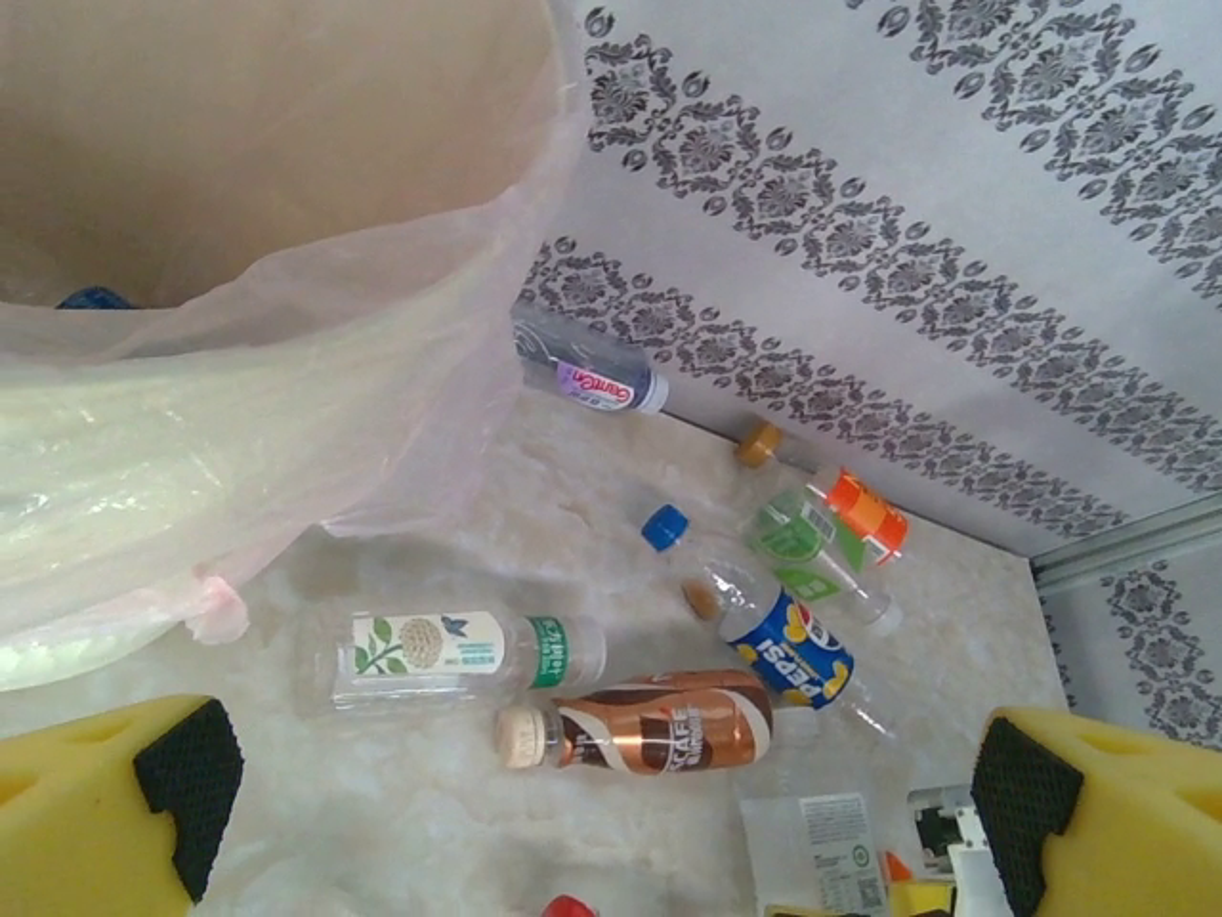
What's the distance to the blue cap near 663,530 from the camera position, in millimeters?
508 millimeters
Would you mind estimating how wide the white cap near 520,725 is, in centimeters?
2.7 centimeters
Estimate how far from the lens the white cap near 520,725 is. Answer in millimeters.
405 millimeters
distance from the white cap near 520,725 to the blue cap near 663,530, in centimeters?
16.6 centimeters
